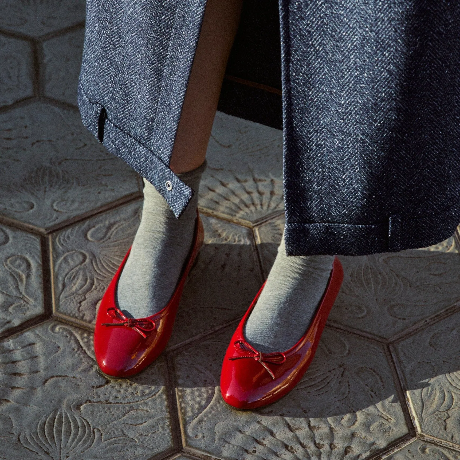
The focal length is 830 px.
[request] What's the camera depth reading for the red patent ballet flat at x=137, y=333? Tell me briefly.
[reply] 1.005 m, roughly.
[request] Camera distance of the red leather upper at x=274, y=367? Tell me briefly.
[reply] About 0.988 m from the camera.
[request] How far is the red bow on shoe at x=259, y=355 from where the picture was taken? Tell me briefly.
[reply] 0.982 m or so.
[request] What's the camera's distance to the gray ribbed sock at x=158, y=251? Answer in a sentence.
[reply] That's 1.059 m.
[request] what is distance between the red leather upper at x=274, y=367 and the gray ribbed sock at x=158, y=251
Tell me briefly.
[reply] approx 0.210 m
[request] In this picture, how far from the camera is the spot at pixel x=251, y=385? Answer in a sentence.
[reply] I'd estimate 0.980 m.
